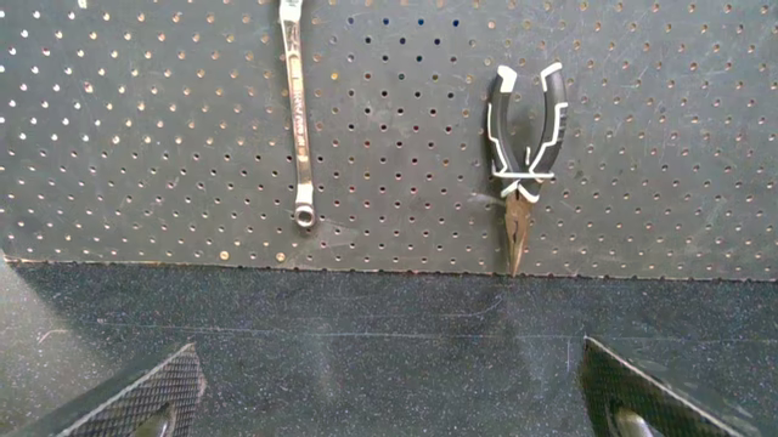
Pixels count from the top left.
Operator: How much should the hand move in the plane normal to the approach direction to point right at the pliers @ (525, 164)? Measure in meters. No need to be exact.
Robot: 0.10 right, 0.03 down
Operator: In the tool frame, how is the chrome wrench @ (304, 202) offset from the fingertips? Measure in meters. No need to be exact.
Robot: 0.08 left, 0.06 down, 0.23 forward
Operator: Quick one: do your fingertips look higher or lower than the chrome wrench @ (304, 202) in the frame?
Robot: lower
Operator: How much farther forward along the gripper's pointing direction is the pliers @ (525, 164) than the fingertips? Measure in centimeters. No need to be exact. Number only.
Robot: 25
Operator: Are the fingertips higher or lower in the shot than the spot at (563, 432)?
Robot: higher
